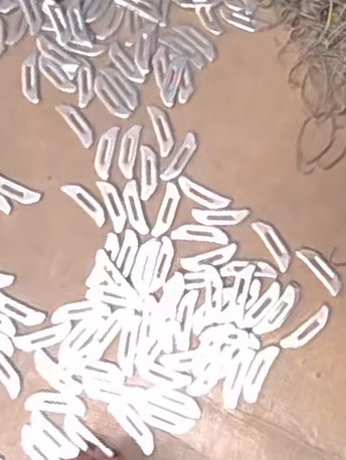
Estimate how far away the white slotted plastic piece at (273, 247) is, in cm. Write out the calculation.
Opposite edges: (254, 221), (286, 271)
Real size ≈ 3.6 cm
Size in pixels = √((286 - 254)² + (271 - 221)²) = 59 px
Focal length ≈ 680 px
Depth = focal length × real size / size in pixels = 680 × 3.6 / 59 = 41.5 cm
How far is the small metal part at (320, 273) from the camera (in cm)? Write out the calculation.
Opposite edges: (301, 248), (340, 292)
Real size ≈ 3.6 cm
Size in pixels = √((340 - 301)² + (292 - 248)²) = 59 px
Depth = focal length × real size / size in pixels = 680 × 3.6 / 59 = 41.5 cm
